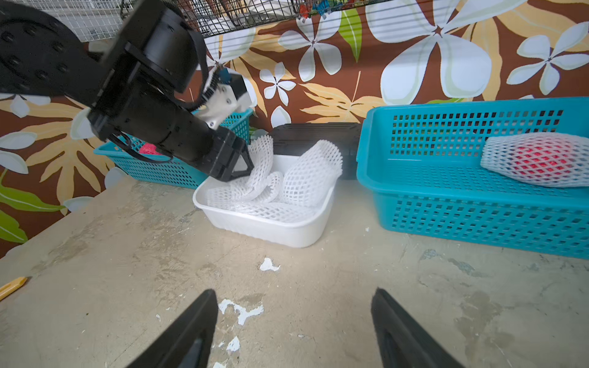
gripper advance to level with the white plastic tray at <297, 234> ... 0.163 m.
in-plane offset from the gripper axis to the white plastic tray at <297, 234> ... Right by 0.004 m and down by 0.098 m.
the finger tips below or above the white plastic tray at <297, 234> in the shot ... Below.
